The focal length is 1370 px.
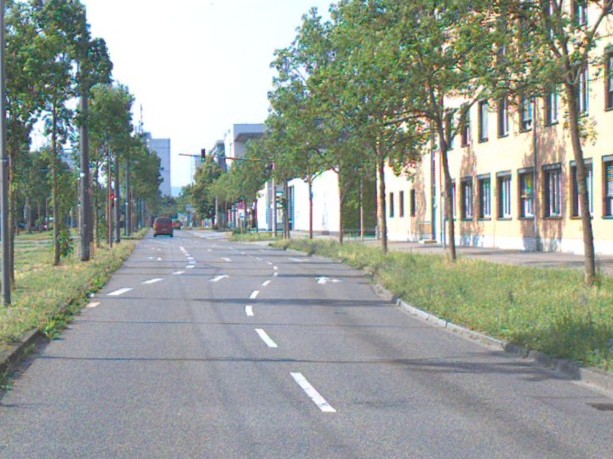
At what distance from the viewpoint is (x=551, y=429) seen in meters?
11.0

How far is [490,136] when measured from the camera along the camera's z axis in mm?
64323

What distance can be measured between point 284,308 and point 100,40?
17.6m

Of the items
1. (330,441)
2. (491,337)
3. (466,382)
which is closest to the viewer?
(330,441)

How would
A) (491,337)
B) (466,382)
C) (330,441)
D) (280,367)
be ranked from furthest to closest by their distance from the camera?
(491,337), (280,367), (466,382), (330,441)

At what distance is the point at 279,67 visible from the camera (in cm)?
5582

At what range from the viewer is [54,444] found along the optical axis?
9705 mm

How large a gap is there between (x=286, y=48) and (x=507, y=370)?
130 ft

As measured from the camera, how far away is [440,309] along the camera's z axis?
23.4 meters

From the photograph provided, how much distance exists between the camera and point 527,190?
2363 inches

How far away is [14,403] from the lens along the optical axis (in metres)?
11.7

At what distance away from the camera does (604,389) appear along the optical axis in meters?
14.0

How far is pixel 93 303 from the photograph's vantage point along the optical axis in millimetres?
25932

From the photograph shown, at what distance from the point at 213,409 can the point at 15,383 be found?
7.89 feet

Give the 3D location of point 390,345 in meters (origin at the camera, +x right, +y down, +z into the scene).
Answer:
(1.08, 1.45, 18.20)

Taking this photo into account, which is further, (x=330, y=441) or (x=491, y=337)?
(x=491, y=337)

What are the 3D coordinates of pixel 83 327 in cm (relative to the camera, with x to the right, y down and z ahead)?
(-331, 139, 2026)

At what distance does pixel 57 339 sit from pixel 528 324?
250 inches

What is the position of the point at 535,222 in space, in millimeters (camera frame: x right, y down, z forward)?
(9261, -269, 56817)

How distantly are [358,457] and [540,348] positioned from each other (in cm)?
793

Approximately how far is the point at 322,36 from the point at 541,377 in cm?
4335

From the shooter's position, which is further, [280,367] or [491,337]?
[491,337]
